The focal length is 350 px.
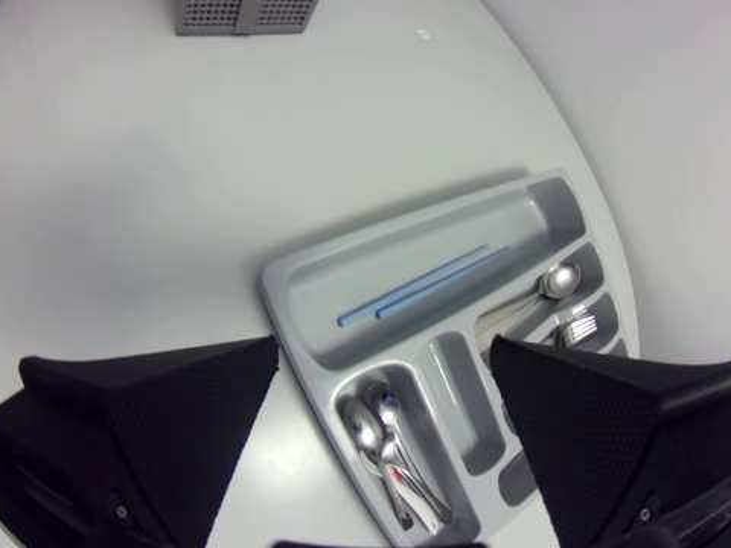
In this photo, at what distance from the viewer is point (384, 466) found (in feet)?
0.777

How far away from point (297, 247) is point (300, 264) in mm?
42

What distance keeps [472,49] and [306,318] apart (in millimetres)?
478

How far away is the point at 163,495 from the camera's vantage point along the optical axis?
4.8cm

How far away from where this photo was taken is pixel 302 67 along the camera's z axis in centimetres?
30.0

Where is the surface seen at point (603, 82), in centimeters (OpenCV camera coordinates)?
(41.1, -33.1, 42.8)

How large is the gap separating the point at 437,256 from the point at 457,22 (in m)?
0.436

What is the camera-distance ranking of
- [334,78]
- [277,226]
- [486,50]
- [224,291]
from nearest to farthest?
1. [224,291]
2. [277,226]
3. [334,78]
4. [486,50]

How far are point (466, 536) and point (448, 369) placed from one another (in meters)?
0.158

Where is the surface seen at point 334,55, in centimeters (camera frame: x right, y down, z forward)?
(-3.7, -23.6, 32.1)

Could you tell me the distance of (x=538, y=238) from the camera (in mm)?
383

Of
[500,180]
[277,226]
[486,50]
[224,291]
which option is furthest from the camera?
[486,50]

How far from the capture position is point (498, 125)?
409 mm

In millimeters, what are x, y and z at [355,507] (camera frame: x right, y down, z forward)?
(-11, 185, 228)

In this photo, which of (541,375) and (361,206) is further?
(361,206)

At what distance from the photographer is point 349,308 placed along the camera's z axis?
26.5 centimetres

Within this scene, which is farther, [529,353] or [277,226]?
[277,226]

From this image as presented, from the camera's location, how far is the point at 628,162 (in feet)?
1.497

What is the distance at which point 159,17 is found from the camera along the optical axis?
0.792ft

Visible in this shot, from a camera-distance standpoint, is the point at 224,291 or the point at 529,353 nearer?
the point at 529,353

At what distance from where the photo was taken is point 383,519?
207 millimetres

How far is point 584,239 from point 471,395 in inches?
8.82

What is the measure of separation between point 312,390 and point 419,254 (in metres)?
0.154
